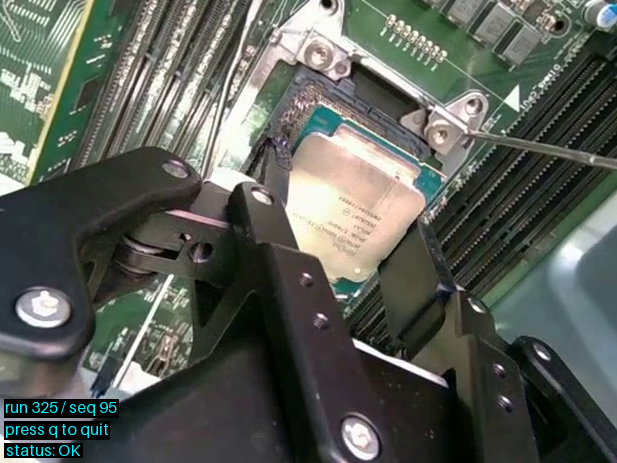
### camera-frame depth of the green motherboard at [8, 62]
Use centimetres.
around 15.4 cm

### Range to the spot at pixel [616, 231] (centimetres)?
around 16.8 cm

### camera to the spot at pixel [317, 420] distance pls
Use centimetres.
around 6.3 cm

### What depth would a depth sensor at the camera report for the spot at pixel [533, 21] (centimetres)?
around 14.3 cm

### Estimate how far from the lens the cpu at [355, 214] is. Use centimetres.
around 15.0 cm

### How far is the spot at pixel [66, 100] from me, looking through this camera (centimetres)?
around 13.0 cm

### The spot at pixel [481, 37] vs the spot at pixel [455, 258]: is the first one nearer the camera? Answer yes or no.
yes

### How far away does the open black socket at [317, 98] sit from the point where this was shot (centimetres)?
around 15.5 cm

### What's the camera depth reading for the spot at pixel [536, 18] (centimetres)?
around 14.3 cm

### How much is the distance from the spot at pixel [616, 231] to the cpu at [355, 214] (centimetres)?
around 9.6 cm

